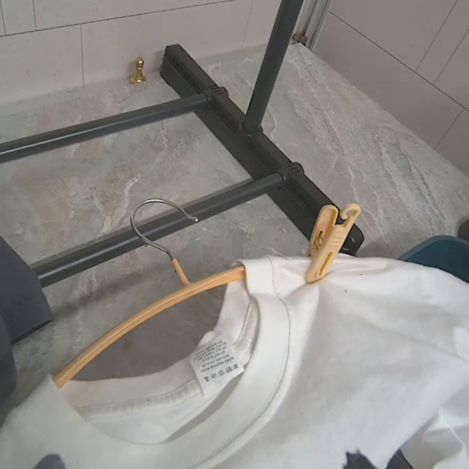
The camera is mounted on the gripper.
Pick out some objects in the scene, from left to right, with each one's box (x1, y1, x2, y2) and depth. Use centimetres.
1. wooden clothes hanger: [53, 199, 361, 388], 31.3 cm
2. yellow clothespin: [306, 203, 361, 283], 31.3 cm

